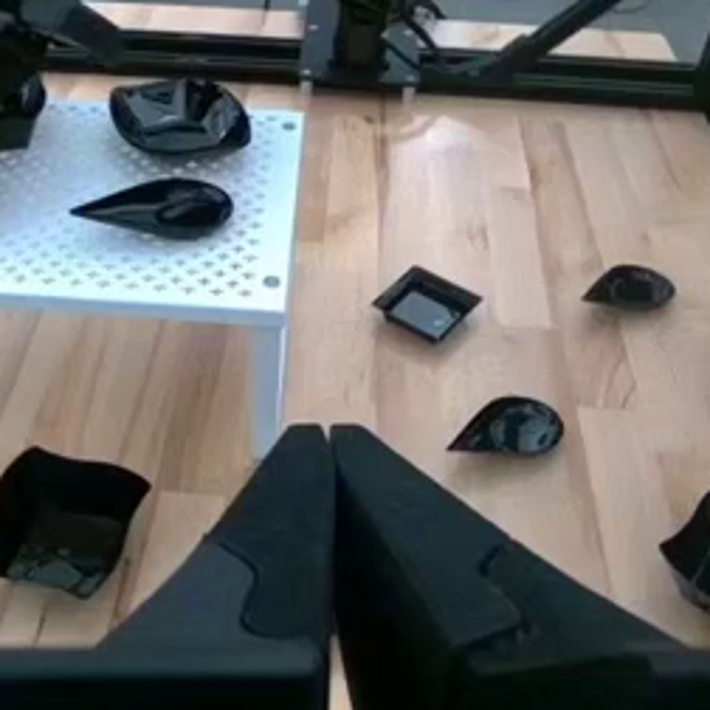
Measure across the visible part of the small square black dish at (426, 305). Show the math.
Physical span ≈ 5.6 cm
Opposite edges: (393, 288), (458, 320)
Span in the image = √((458 - 393)² + (320 - 288)²) = 72 px
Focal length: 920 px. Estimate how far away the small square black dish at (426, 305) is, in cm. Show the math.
Distance = focal length · physical span / span in the image = 920 · 5.6 / 72 = 71.6 cm
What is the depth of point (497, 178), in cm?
83.4
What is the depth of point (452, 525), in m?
0.077
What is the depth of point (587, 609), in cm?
6.4
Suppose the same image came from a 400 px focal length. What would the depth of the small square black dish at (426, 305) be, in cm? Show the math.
Distance = focal length · physical span / span in the image = 400 · 5.6 / 72 = 31.1 cm
